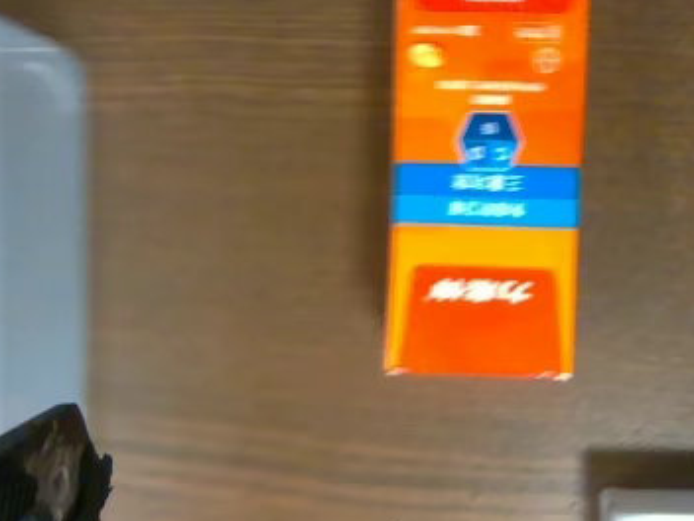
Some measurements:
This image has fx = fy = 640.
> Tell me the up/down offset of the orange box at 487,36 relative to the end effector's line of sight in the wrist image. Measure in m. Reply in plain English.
Relative to where the jaws point in the wrist view, the orange box at 487,36 is 0.029 m up.
